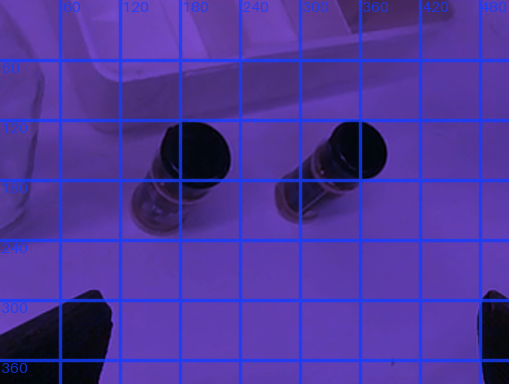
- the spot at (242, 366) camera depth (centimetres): 43.9
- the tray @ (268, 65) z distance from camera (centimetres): 44.2
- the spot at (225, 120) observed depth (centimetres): 50.1
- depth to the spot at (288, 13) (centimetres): 55.2
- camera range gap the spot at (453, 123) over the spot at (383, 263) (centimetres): 7.9
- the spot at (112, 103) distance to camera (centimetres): 40.9
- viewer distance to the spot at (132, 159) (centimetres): 46.2
